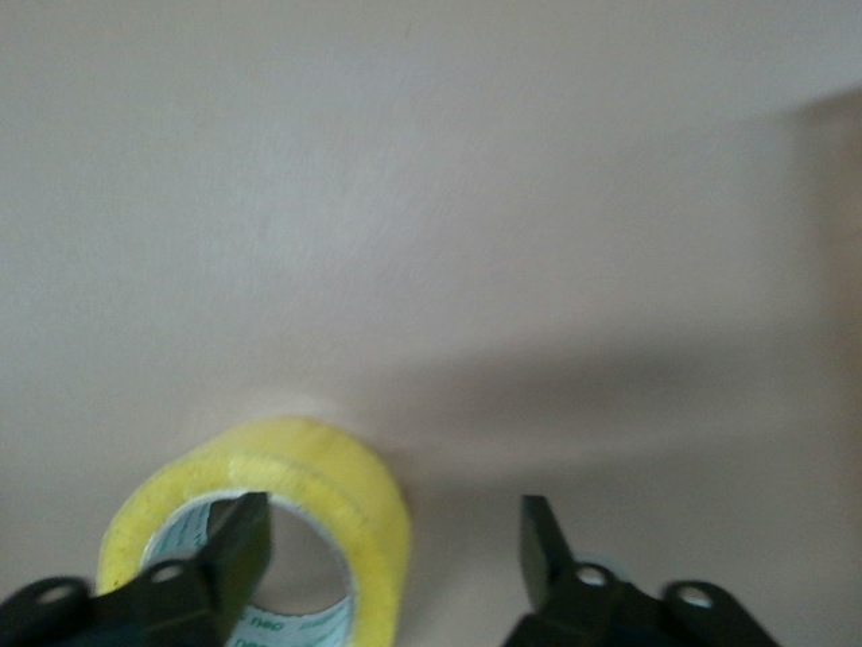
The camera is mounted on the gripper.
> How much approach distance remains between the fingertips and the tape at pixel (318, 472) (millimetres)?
15
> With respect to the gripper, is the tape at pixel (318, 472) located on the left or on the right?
left
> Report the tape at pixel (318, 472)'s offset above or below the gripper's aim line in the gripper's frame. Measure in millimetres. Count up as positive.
8
